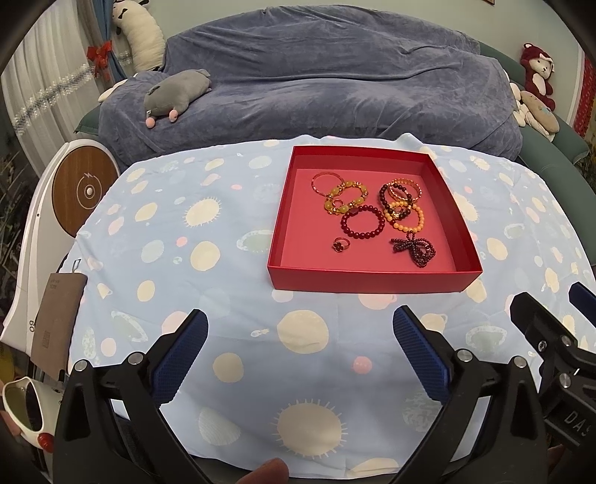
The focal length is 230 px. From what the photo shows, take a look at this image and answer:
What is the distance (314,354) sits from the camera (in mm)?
213

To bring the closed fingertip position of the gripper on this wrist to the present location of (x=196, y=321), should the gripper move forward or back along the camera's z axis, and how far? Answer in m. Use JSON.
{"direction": "back", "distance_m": 0.035}

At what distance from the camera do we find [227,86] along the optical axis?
104.1cm

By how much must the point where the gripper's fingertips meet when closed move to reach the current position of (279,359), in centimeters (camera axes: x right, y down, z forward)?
(-1.9, 8.5, 8.2)

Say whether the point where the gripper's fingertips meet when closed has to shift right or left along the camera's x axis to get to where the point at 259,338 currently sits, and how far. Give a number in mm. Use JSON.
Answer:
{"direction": "left", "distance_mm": 41}

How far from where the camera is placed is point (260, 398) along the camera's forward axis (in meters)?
0.187

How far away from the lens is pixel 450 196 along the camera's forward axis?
27.6cm

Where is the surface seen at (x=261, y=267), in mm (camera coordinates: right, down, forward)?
(-46, 31, 282)

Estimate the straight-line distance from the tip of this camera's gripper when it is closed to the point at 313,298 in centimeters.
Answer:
12.6

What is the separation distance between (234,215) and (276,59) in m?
1.133

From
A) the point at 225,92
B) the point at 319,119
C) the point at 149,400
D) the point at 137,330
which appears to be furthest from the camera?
the point at 225,92

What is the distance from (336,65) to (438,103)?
0.561 m

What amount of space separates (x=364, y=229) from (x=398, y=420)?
9.56 inches

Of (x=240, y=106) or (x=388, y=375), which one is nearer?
(x=388, y=375)

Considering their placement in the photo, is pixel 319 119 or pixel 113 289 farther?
pixel 319 119

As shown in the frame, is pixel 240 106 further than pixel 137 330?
Yes

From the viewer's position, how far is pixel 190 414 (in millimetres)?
170

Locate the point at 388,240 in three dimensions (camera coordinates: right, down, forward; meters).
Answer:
(0.121, -0.002, 0.293)

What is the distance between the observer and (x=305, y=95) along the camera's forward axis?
0.810 m

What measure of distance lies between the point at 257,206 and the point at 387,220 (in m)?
0.197

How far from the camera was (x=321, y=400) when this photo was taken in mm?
183

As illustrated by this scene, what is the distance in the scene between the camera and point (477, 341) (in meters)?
0.192

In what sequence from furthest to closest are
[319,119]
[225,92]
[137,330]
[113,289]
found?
[225,92] > [319,119] > [113,289] > [137,330]

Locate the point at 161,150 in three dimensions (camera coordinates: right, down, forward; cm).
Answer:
(-64.2, -43.0, 87.6)

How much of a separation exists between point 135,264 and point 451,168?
2.058 feet

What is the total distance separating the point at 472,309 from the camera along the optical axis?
218 mm

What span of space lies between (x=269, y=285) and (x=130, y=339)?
0.661 feet
